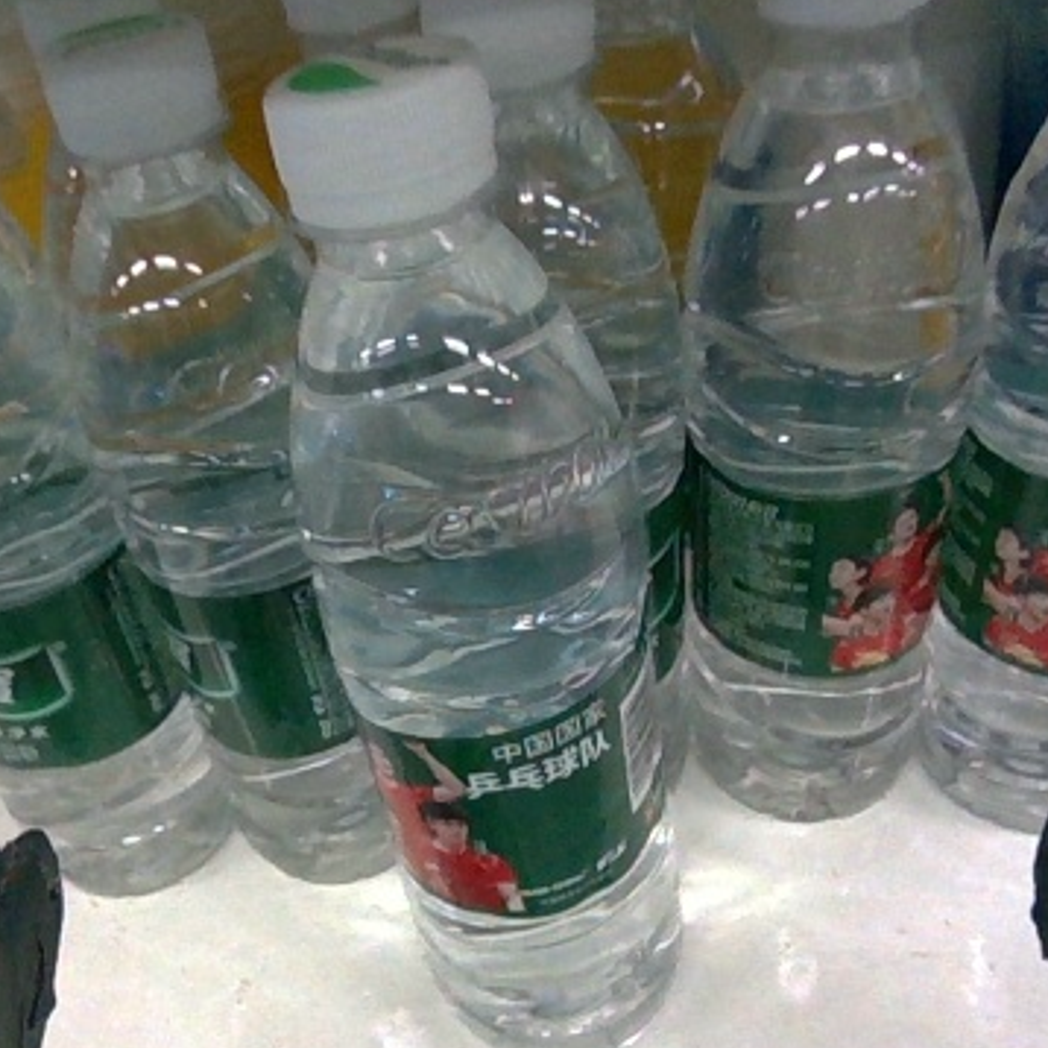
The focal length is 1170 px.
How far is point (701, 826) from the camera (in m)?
0.330
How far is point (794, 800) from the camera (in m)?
0.320
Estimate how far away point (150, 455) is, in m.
0.245
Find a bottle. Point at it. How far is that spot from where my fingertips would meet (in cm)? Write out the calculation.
Where the fingertips would meet: at (528, 858), depth ≈ 10.1 cm
Bottle: at (472, 516), depth ≈ 18.5 cm
Forward = object depth - fingertip depth = 18.5 - 10.1 = 8.4 cm
Right of the fingertips ≈ -0.1 cm
Down from the fingertips ≈ -3.5 cm
Total distance = sqrt(forward^2 + right^2 + down^2) = sqrt(8.4^2 + (-0.1)^2 + (-3.5)^2) = 9.1 cm
